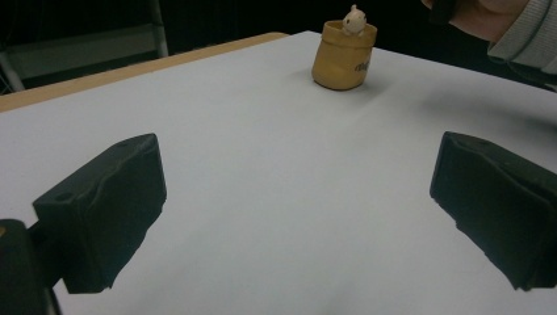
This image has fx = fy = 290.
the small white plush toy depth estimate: 349 millimeters.
